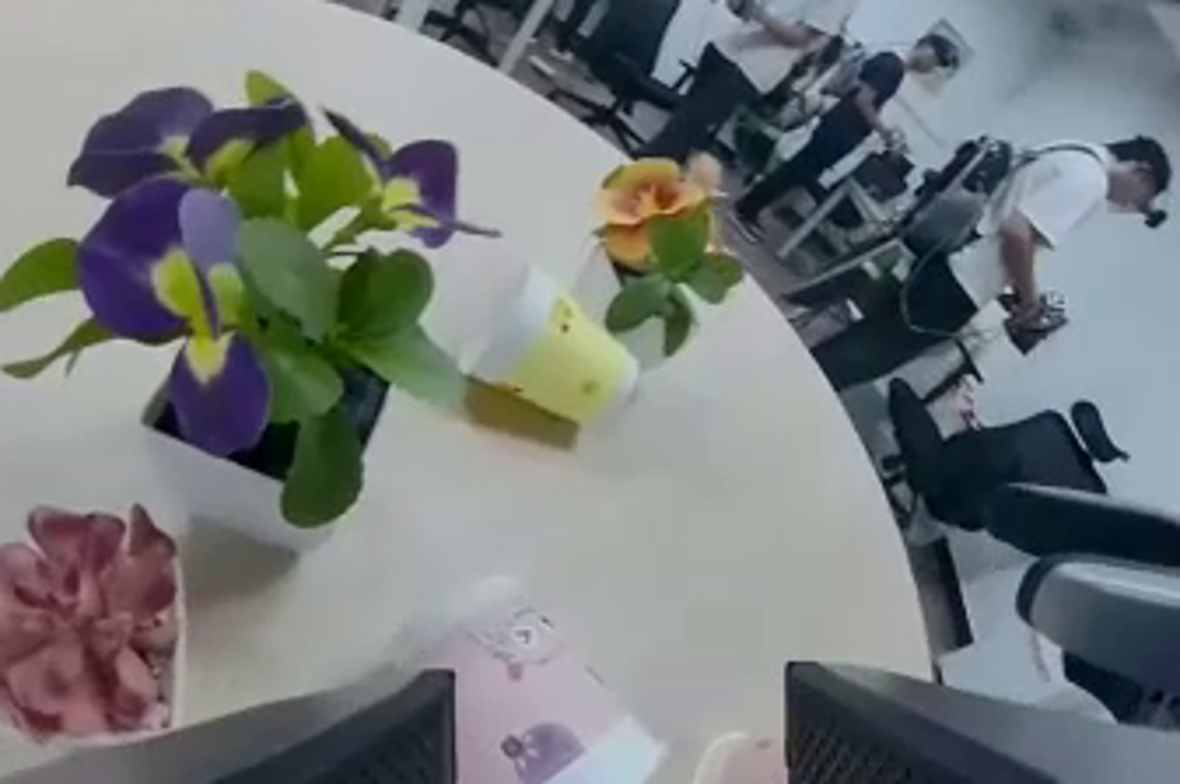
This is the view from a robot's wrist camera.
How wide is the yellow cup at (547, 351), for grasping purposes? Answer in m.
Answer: 0.054 meters
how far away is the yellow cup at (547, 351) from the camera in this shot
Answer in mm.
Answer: 265 millimeters
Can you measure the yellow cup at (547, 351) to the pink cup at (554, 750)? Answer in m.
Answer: 0.183 meters
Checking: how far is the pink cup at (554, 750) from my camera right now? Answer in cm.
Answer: 14.1 centimeters
